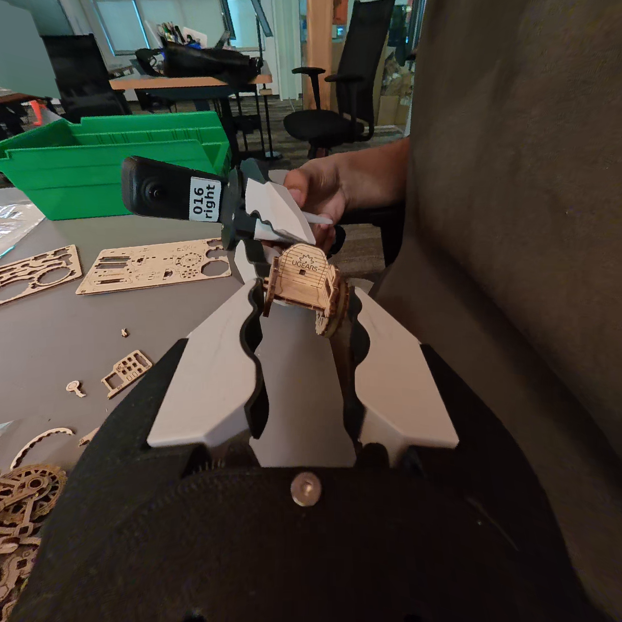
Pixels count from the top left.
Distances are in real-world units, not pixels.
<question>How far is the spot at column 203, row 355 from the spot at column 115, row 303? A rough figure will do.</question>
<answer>0.26 m</answer>
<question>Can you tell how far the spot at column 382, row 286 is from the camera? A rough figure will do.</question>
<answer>0.26 m</answer>
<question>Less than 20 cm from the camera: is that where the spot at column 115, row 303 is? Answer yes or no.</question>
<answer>no</answer>
